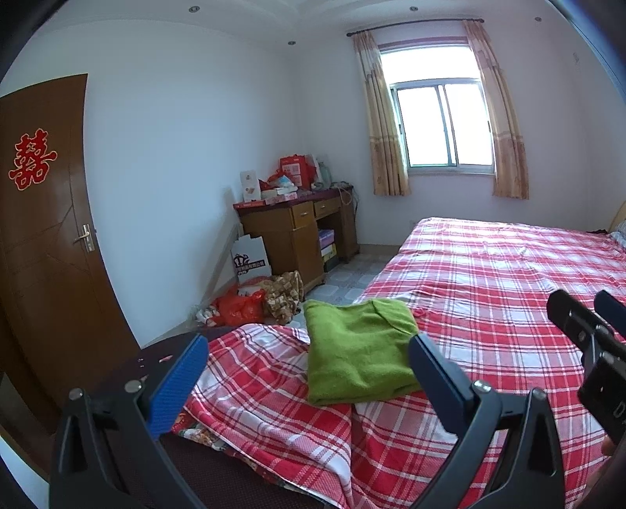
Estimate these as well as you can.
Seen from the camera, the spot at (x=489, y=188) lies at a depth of 1683 millimetres.
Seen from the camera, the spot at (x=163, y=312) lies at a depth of 1484 millimetres.
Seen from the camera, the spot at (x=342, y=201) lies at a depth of 2279 millimetres.
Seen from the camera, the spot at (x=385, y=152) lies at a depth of 2053 millimetres.
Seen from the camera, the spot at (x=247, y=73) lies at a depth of 1765 millimetres.
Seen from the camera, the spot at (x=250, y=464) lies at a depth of 234 millimetres.
